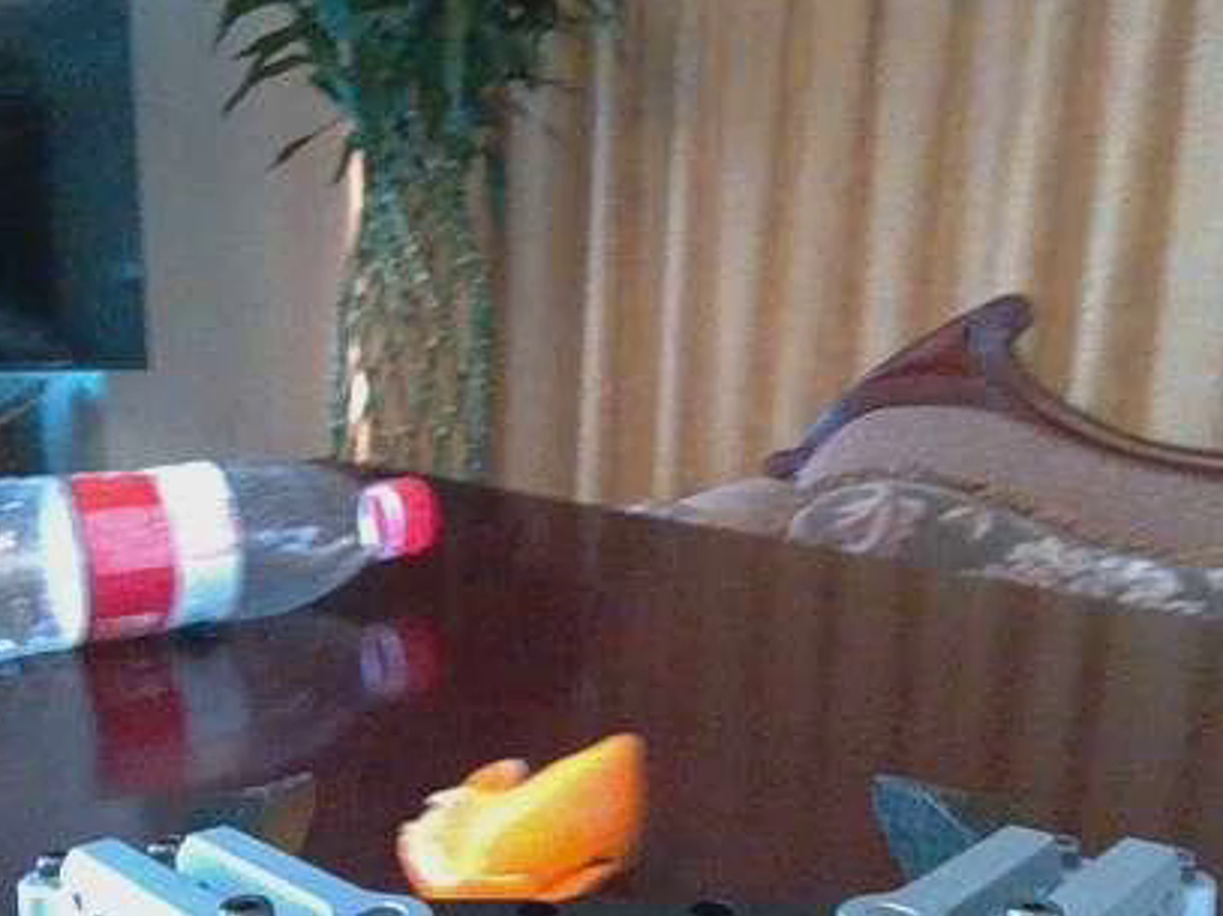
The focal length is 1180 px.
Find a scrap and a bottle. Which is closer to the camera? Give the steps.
Scrap: pixel (530, 821), depth ≈ 25.4 cm
Bottle: pixel (133, 557), depth ≈ 40.2 cm
Compare the depths: 25.4 < 40.2
Answer: scrap
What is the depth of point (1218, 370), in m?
1.937
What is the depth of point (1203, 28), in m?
1.872
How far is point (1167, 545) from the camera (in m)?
1.421
